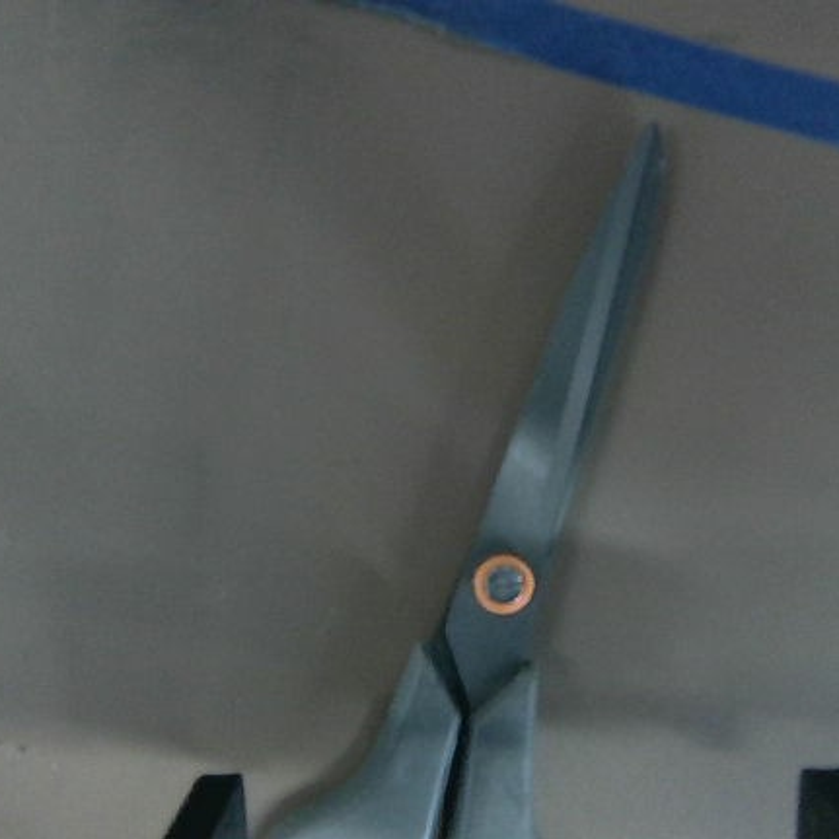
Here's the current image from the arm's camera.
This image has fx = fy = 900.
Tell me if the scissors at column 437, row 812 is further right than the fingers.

No.

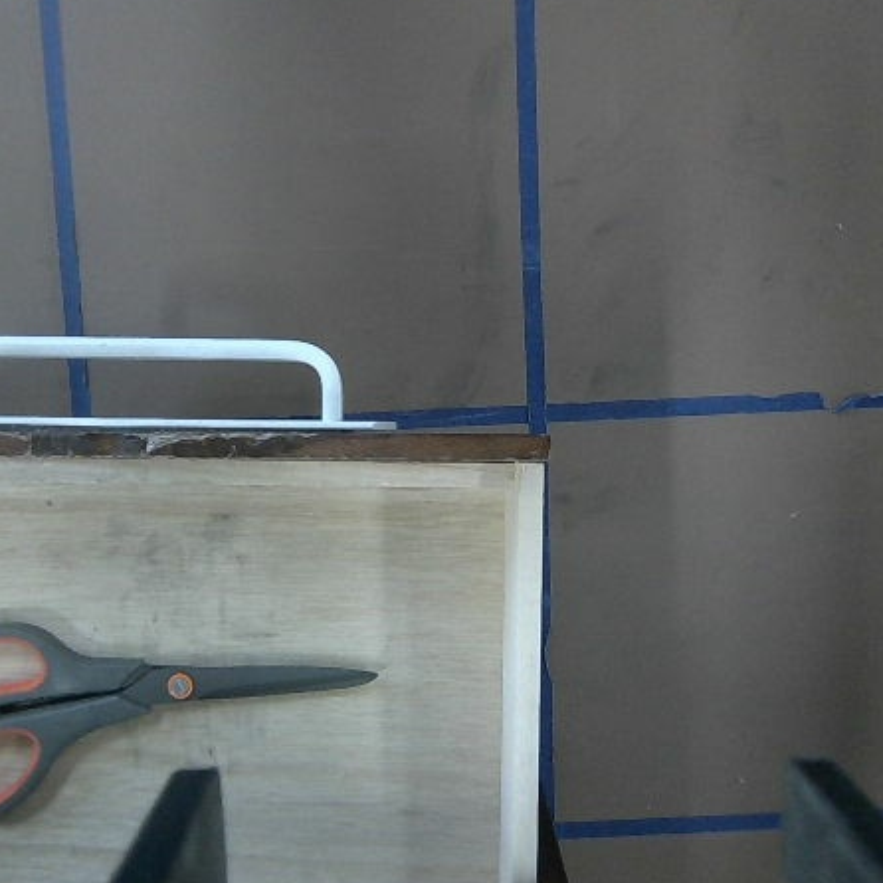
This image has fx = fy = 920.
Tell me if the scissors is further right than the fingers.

No.

